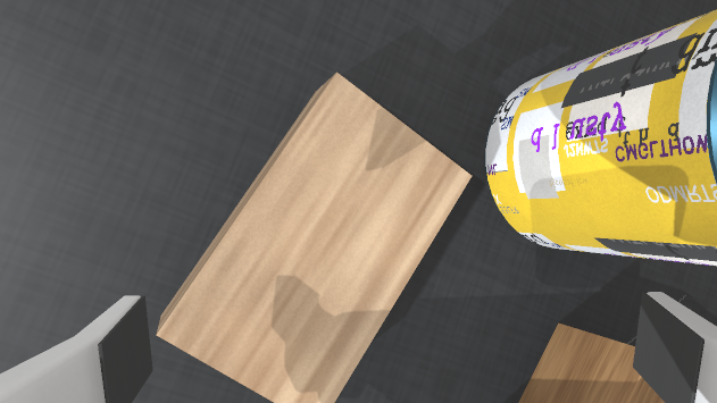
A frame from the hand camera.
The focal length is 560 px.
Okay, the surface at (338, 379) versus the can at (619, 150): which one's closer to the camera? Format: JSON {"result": "can at (619, 150)"}
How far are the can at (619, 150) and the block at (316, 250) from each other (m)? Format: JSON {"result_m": 0.094}
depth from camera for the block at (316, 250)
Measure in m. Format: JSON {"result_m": 0.177}
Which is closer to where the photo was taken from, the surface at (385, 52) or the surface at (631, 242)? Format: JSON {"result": "surface at (631, 242)"}
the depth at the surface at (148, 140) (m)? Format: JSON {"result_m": 0.192}
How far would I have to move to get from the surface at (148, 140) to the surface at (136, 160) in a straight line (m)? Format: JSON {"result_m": 0.008}
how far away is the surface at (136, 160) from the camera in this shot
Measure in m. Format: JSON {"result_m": 0.191}
